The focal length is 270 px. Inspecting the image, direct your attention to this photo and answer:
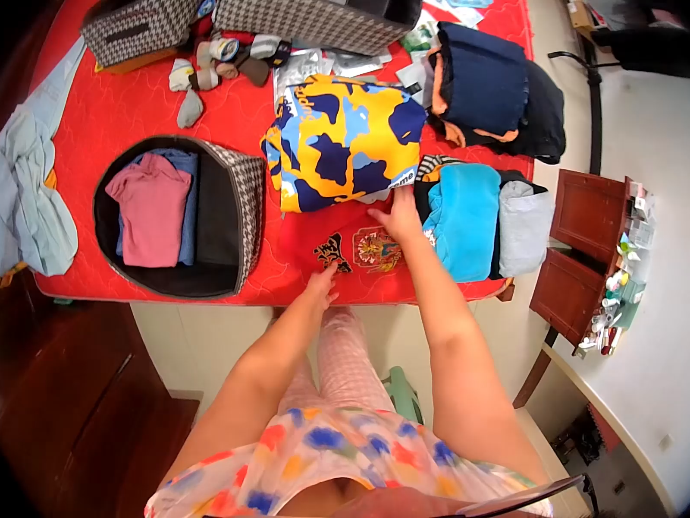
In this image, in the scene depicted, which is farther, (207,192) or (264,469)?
(207,192)

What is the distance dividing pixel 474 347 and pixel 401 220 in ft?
0.961

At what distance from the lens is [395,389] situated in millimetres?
1264

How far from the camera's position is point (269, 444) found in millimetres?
227

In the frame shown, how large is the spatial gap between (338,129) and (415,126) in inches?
6.10

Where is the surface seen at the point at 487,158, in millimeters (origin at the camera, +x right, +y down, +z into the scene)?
(396, -287, 628)

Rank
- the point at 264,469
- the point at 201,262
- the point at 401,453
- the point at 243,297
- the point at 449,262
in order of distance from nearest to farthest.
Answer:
the point at 264,469 → the point at 401,453 → the point at 449,262 → the point at 201,262 → the point at 243,297

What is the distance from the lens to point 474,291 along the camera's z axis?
0.764m

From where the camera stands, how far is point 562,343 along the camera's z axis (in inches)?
49.80

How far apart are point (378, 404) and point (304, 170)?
52.4cm

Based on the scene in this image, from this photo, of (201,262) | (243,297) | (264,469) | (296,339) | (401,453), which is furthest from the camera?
(243,297)

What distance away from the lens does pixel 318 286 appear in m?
0.552

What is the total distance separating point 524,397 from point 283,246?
2.344 m

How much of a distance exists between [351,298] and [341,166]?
1.276 ft

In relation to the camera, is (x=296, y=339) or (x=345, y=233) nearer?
(x=296, y=339)

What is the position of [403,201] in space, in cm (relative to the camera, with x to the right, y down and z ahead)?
(12.6, -12.4, 55.0)

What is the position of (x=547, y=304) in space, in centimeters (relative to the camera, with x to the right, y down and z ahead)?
(110.7, 24.2, 112.7)

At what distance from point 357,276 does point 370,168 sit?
32.5 cm

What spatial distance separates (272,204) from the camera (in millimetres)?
640

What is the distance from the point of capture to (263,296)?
0.739 meters

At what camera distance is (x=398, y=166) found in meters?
0.494

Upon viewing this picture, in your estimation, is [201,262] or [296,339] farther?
[201,262]

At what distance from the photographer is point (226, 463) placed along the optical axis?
0.182 meters
